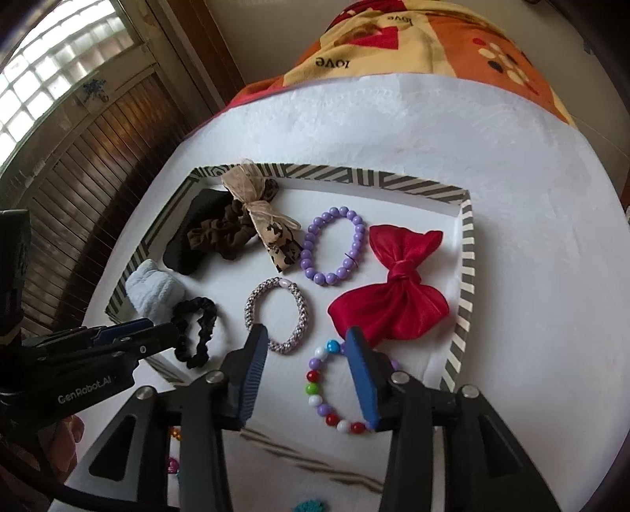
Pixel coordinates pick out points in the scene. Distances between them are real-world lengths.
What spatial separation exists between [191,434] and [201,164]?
0.382m

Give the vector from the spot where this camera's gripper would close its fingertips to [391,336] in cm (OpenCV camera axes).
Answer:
(5.6, 0.7, 1.7)

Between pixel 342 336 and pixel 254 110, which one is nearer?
pixel 342 336

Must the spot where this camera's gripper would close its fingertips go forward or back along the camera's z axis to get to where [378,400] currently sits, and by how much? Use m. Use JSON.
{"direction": "back", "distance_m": 0.060}

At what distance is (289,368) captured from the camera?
0.562 ft

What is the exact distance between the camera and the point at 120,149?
366mm

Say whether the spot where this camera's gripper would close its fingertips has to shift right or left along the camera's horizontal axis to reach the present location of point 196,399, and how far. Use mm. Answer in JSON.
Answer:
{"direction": "left", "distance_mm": 36}

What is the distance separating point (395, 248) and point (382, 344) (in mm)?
73

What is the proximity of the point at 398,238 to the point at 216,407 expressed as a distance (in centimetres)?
17.1

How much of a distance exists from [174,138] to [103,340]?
1.849 ft

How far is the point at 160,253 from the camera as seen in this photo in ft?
0.896

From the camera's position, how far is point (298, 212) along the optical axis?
24.2 cm

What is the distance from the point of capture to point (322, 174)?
0.740ft

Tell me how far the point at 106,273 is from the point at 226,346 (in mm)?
299

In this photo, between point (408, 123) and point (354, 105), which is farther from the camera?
point (354, 105)

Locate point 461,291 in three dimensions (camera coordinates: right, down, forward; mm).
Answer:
(109, 15, 142)

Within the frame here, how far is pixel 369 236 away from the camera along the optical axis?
0.199 m

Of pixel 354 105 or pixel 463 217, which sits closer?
pixel 463 217

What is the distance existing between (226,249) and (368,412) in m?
0.196

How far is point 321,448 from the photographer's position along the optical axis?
0.445 feet

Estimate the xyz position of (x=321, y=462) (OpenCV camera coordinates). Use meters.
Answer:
(0.011, 0.123, 0.116)

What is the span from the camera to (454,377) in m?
0.107

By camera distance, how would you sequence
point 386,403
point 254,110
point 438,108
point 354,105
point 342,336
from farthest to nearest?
point 254,110, point 354,105, point 438,108, point 342,336, point 386,403

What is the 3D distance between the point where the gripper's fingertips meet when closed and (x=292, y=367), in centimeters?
5.7

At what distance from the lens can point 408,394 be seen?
2.65 inches

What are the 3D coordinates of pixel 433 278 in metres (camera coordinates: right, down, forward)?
(0.103, 0.008, 0.173)

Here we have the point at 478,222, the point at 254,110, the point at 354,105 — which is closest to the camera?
the point at 478,222
